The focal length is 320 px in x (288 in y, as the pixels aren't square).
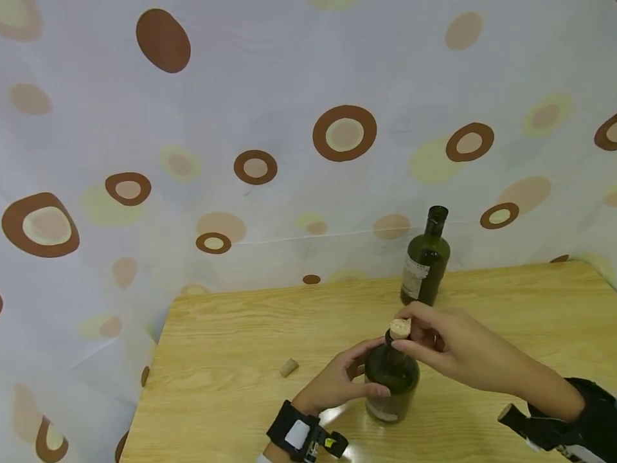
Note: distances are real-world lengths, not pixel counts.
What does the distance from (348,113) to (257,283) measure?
48.9 centimetres

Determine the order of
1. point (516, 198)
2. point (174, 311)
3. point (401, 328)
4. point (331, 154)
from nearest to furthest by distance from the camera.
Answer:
1. point (401, 328)
2. point (331, 154)
3. point (516, 198)
4. point (174, 311)

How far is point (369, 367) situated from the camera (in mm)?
443

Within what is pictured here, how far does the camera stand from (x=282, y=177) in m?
0.564

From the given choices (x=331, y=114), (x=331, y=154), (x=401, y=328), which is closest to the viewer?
(x=401, y=328)

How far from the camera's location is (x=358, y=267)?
75.1cm

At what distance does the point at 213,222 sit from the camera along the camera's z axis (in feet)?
2.095

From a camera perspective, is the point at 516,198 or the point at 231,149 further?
the point at 516,198

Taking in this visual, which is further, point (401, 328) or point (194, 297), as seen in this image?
point (194, 297)

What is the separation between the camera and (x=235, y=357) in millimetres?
672

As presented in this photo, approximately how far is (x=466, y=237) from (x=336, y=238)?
281 millimetres

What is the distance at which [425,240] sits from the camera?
1.915 ft

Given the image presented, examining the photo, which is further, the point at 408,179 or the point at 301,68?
the point at 408,179

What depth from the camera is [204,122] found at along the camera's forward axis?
1.563 ft

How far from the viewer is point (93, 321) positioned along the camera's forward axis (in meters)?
0.514

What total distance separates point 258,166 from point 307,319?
396 millimetres

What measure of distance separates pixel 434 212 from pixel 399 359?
0.870 ft

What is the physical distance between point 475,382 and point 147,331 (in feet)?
2.027

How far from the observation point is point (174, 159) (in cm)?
52.4

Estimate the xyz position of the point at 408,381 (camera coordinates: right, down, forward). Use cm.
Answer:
(13.5, 22.6, 43.6)

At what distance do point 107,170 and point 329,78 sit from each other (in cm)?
38.4

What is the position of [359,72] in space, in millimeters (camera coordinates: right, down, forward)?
(69, -240, 438)

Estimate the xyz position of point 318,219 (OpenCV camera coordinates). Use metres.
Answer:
(0.020, -0.027, 0.631)
